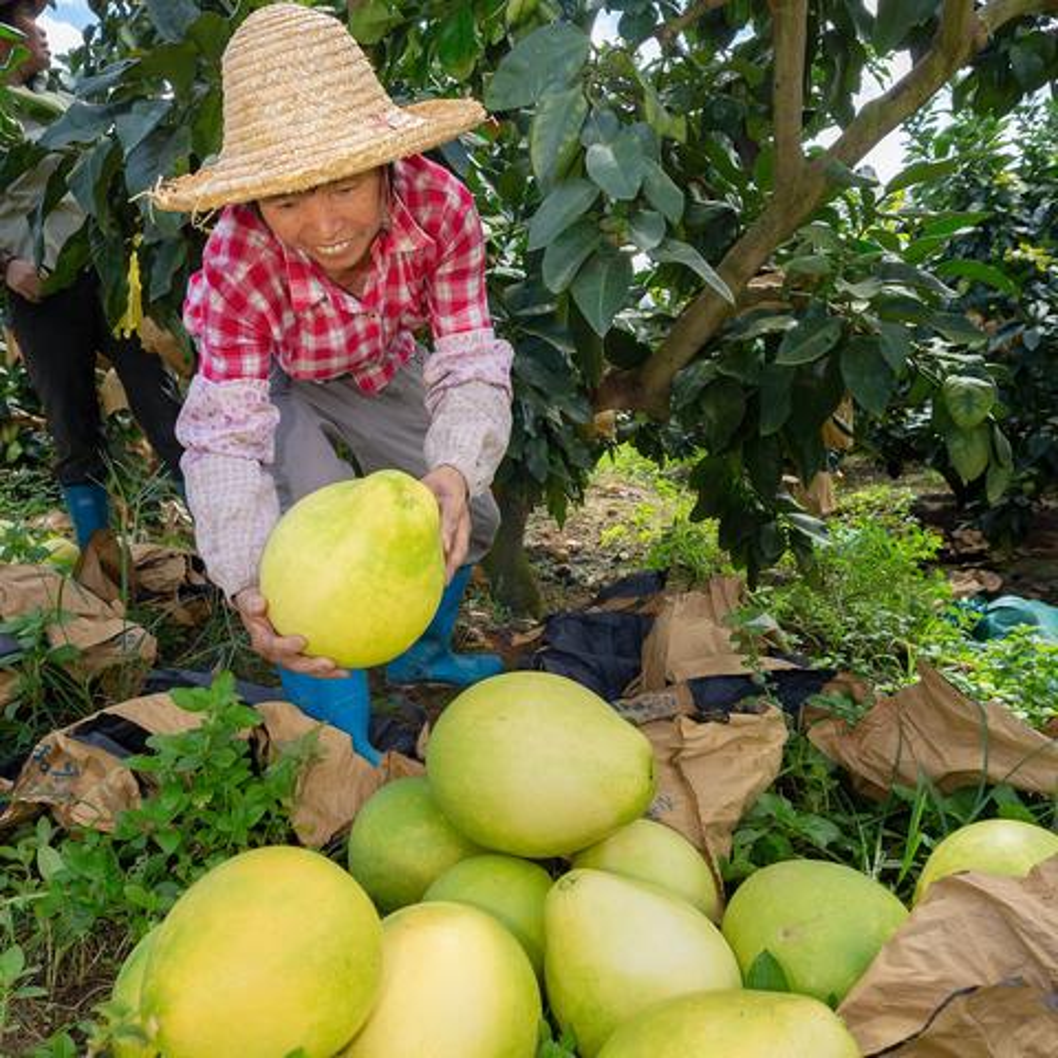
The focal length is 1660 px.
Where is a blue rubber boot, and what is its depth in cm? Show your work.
Pixel: (439, 649)
Endpoints: (428, 682), (468, 567)
Size in the image = √((468 - 428)² + (682 - 567)²) = 122 px
True size ≈ 17.4 cm
Distance from the camera = focal length × true size / size in the image = 1660 × 17.4 / 122 = 236.8 cm
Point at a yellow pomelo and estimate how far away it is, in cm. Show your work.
Pixel: (536, 765)
Endpoints: (426, 750), (653, 783)
Size in the image = √((653 - 426)² + (783 - 750)²) = 229 px
True size ≈ 20.9 cm
Distance from the camera = focal length × true size / size in the image = 1660 × 20.9 / 229 = 151.5 cm
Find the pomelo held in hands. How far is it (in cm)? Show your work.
Pixel: (355, 569)
Endpoints: (305, 651), (417, 481)
Size in the image = √((417 - 305)² + (651 - 481)²) = 204 px
True size ≈ 18.4 cm
Distance from the camera = focal length × true size / size in the image = 1660 × 18.4 / 204 = 149.7 cm
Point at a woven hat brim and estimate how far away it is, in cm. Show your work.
Pixel: (314, 162)
Endpoints: (155, 201), (481, 113)
Size in the image = √((481 - 155)² + (201 - 113)²) = 338 px
True size ≈ 33.4 cm
Distance from the camera = focal length × true size / size in the image = 1660 × 33.4 / 338 = 164.0 cm
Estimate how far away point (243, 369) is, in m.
1.820
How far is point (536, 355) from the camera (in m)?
2.262
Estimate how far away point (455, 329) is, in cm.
191.6
